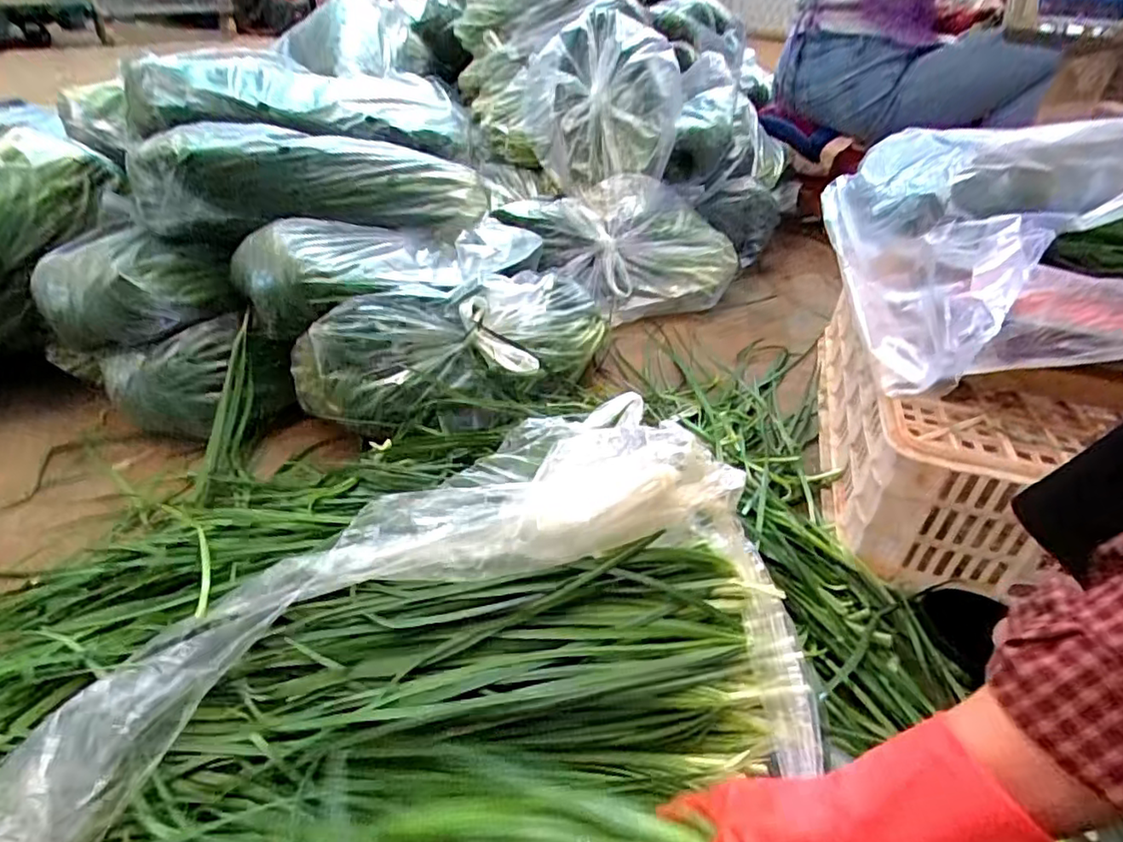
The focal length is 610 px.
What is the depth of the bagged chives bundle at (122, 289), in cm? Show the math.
Edges: (40, 314), (224, 254)
Physical size ≈ 23.7 cm
Apparent size = √((224 − 40)² + (314 − 254)²) = 194 px
Depth = focal length × physical size ÷ apparent size = 610 × 23.7 ÷ 194 = 74.5 cm
